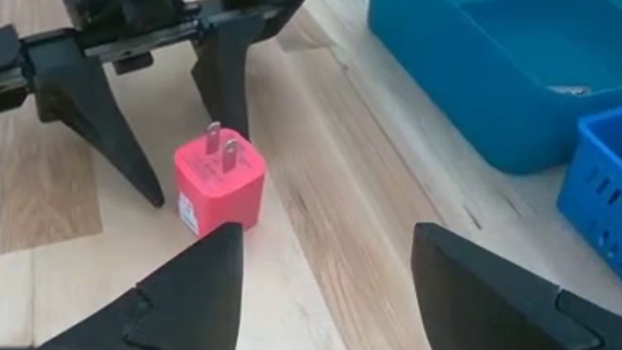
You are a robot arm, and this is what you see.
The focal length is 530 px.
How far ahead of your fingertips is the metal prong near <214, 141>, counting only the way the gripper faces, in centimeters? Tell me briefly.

12.5 centimetres forward.

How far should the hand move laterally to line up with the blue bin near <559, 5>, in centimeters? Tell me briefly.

It's 22.6 centimetres to the right.

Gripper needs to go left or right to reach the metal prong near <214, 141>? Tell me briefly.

Hmm, left.

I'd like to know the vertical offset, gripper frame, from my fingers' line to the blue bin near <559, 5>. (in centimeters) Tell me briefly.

Offset is 1.5 centimetres up.

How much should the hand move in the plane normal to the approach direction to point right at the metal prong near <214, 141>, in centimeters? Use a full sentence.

The gripper should go 4.0 centimetres to the left and 2.2 centimetres down.

